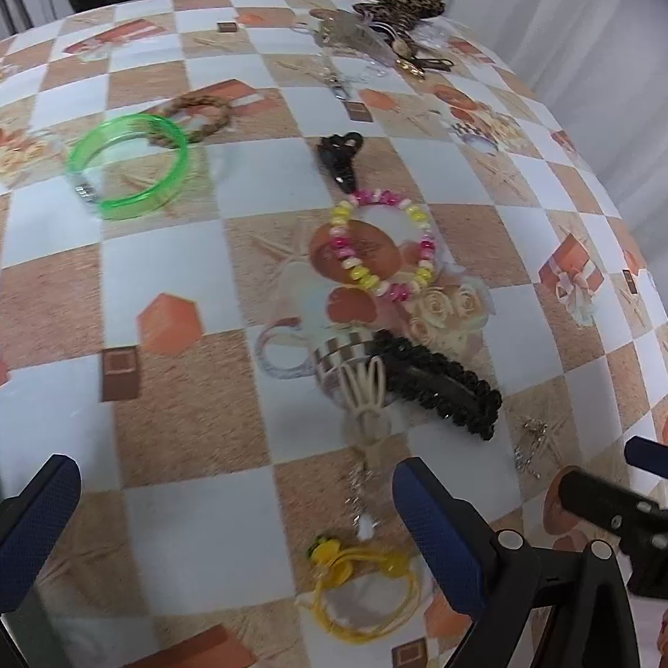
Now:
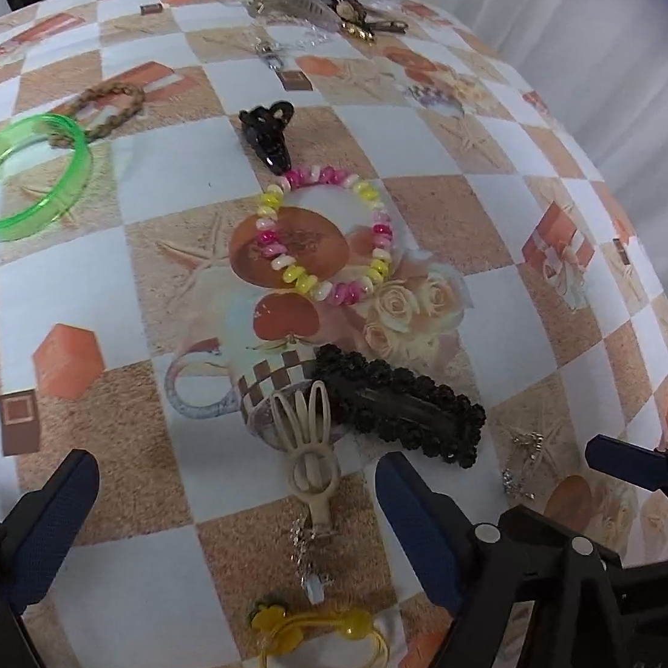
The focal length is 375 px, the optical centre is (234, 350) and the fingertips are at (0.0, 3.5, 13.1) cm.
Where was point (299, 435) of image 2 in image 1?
[360, 398]
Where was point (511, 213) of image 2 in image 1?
[532, 240]
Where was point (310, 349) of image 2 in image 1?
[369, 332]
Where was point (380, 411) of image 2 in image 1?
[422, 385]
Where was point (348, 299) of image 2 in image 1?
[400, 297]
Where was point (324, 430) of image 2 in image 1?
[379, 396]
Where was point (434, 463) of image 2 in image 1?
[460, 431]
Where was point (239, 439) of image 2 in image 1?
[313, 397]
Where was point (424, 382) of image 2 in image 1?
[455, 366]
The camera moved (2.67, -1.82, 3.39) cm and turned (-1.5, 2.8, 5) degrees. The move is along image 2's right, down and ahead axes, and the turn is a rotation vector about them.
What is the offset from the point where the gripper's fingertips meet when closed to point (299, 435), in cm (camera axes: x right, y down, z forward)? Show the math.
In image 1: (360, 398)
Lens distortion: small
With the camera's turn undone = (360, 398) rotated by (1.5, -2.8, -5) degrees = (343, 377)
Parallax in y = 377 - 435 = -58 px
Pixels from centre = 377 - 350 = 27 px
Depth = (focal length * move down - pixels from centre * move ahead) / parallax = (375 * (-1.82) - 27 * 3.39) / (-58) = (-682.5 - 91.53) / (-58) = -774.03 / (-58) = 13.3 cm
Right of the camera = (x - centre x) * depth / focal length = (299 - 234) * 13.3 / 375 = 2.3 cm
Down from the camera = (y - centre y) * depth / focal length = (435 - 350) * 13.3 / 375 = 3.0 cm
Offset = (right, down, depth) - fingertips = (2.3, 3.0, 13.3) - (0.0, 3.5, 13.1) = (2.3, -0.5, 0.2) cm
Is that point where the fingertips would close? maybe
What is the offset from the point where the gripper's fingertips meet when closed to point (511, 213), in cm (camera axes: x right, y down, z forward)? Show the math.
In image 1: (532, 240)
Lens distortion: too large to triangulate
Estimated depth: about 17.5 cm
Right of the camera: about 17.3 cm
Down from the camera: about -8.6 cm
Offset = (right, down, depth) - fingertips = (17.3, -8.6, 17.5) - (0.0, 3.5, 13.1) = (17.3, -12.1, 4.4) cm
Is that point where the fingertips would close? no
